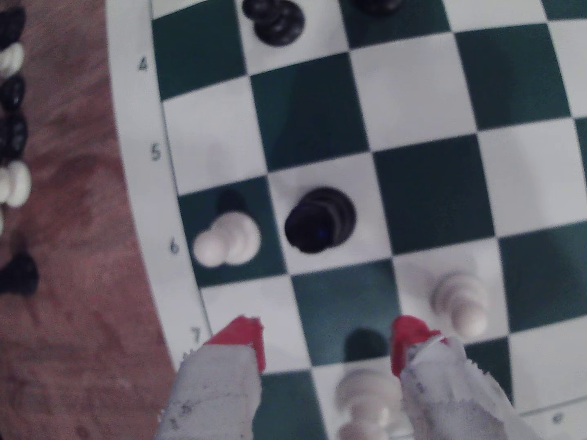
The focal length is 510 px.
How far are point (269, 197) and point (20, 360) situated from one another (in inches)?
6.66

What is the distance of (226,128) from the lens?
0.584 feet

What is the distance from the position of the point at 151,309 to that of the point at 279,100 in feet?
0.32

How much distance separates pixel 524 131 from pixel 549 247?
42 mm

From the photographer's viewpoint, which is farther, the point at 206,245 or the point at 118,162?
the point at 118,162

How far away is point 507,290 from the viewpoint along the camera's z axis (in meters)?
0.16

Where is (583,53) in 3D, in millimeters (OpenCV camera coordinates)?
(103, -62, 146)

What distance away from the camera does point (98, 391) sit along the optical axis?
0.21 meters

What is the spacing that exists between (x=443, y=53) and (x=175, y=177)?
0.11 metres

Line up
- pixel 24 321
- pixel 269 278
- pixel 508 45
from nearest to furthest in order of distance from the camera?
pixel 508 45, pixel 269 278, pixel 24 321

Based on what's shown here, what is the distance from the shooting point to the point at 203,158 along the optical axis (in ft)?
0.59

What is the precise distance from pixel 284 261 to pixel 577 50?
13.3 cm

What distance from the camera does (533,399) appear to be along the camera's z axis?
16.3 cm

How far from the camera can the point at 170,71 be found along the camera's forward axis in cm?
18.1

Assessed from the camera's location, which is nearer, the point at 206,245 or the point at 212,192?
the point at 206,245

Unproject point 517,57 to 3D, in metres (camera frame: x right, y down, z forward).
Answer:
(0.076, -0.058, 0.153)

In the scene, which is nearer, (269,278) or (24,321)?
(269,278)

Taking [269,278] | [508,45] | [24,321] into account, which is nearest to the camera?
[508,45]

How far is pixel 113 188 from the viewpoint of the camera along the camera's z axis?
192mm

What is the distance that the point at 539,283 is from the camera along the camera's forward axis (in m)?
0.16

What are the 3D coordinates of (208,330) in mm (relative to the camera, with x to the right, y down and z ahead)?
(-34, 43, 189)

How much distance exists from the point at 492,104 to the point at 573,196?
0.04 meters

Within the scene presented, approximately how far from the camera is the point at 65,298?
0.20 metres
